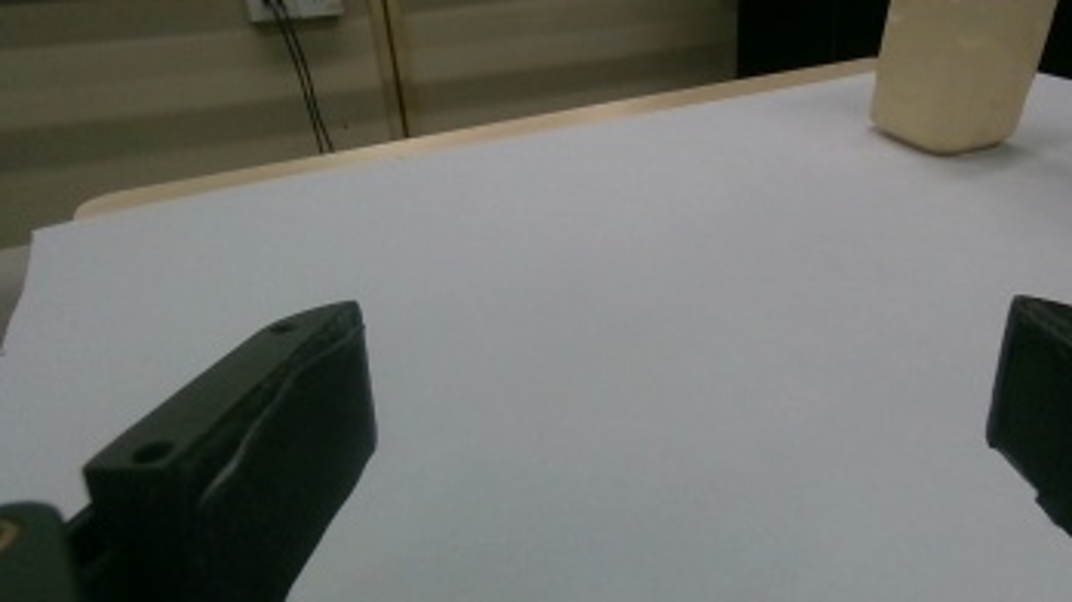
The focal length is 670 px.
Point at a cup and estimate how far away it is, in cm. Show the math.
Position in the image: (969, 19)
Endpoints: (882, 41), (1035, 74)
Size in pixels = √((1035 − 882)² + (74 − 41)²) = 157 px
Real size ≈ 10.1 cm
Depth = focal length × real size / size in pixels = 670 × 10.1 / 157 = 43.1 cm
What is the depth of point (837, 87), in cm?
60.1
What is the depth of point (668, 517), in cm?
20.1
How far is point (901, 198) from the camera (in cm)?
39.7
